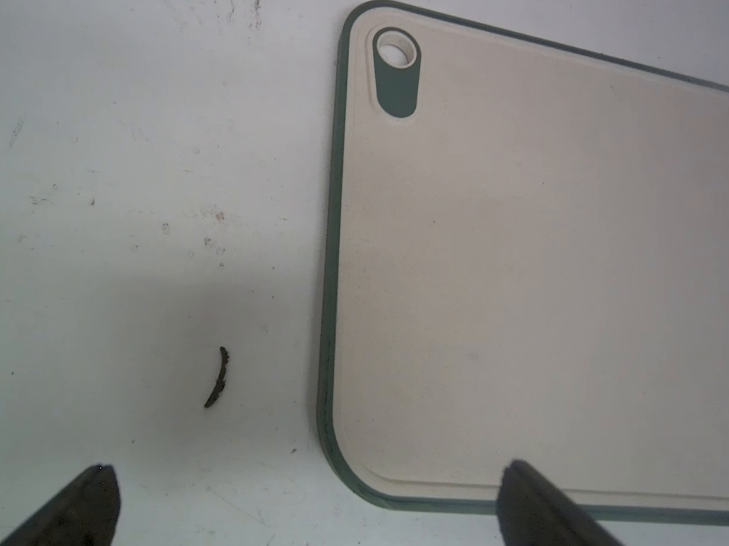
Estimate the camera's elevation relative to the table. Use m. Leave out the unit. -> 0.194
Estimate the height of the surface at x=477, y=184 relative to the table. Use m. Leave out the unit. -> 0.000
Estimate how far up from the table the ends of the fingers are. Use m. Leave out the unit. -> 0.089
